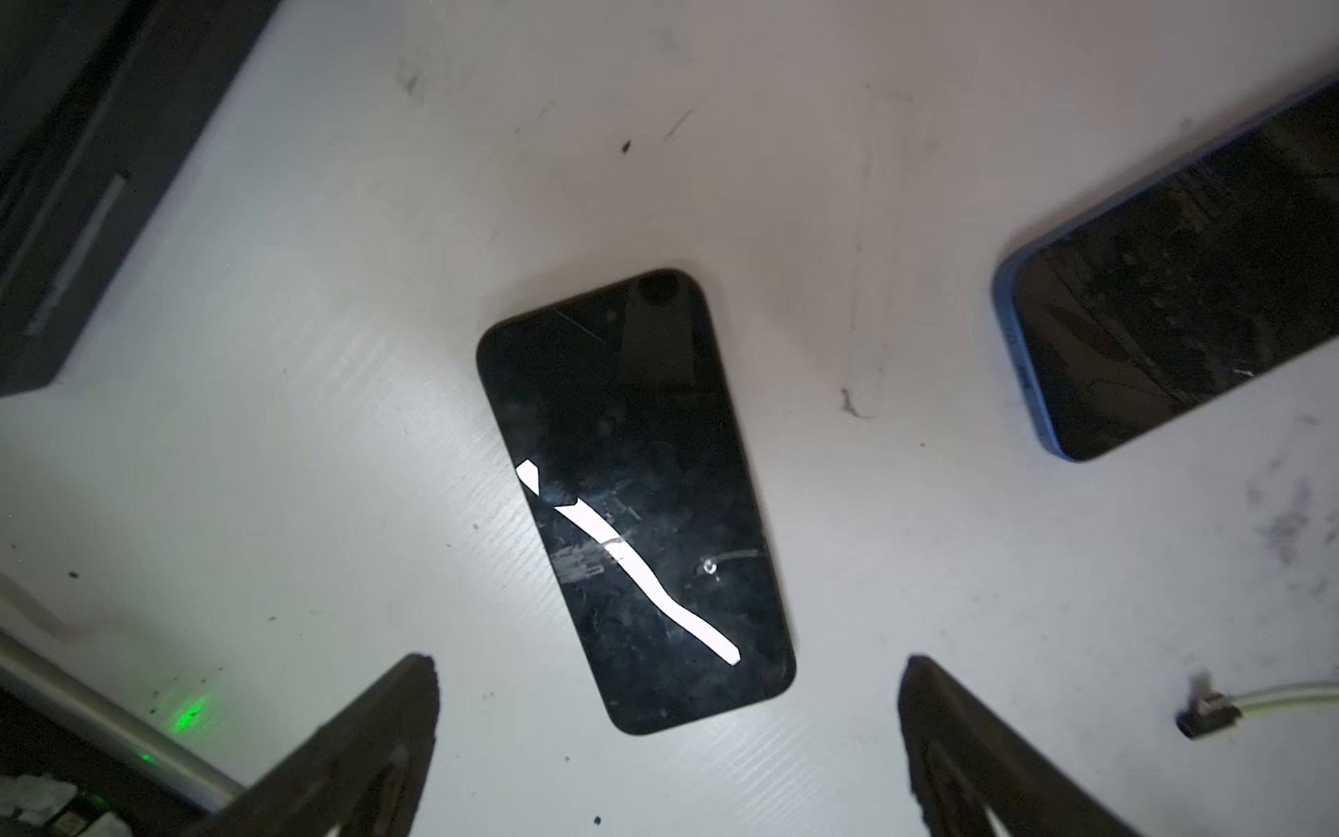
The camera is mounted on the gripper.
Please tell me the depth of the phone near (602, 373) as seen from the camera.
Answer:
5.6 inches
will need to grip the phone near (602, 373), how wide is it
Answer:
2.8 inches
What would the phone near (602, 373) measure tip to tip?
Answer:
5.7 inches
